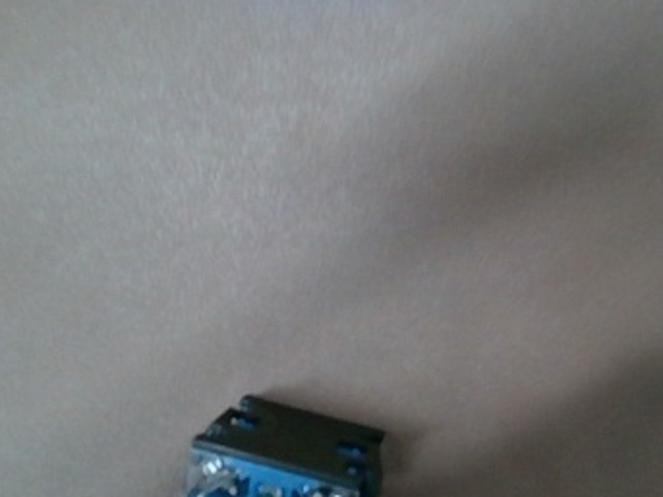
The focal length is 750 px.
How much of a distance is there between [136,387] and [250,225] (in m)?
0.047

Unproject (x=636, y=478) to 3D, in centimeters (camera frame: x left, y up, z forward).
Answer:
(-6.3, -4.8, 14.7)

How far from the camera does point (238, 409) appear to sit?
166 mm

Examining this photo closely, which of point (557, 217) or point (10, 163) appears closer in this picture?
point (557, 217)

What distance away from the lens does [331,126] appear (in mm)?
151

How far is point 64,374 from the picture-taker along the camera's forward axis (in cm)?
17.5

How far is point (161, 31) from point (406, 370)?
0.278 ft

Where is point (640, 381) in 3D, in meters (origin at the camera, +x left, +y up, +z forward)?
(-0.062, -0.027, 0.144)

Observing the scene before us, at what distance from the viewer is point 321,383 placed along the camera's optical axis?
0.161 m

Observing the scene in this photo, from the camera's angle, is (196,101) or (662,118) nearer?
(662,118)

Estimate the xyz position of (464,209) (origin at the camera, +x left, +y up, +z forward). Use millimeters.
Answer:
(-27, 7, 148)

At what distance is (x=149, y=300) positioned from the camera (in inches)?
6.57

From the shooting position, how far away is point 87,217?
6.57 inches

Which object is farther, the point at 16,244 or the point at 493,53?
the point at 16,244

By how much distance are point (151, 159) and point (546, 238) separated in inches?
3.25

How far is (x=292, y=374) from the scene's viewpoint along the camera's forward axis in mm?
162

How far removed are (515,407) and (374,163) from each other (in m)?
0.058

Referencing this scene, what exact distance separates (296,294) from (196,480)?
4.3cm

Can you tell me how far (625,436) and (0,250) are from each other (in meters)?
0.141

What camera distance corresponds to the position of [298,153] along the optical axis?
0.154 meters

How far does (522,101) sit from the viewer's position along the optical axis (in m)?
0.142
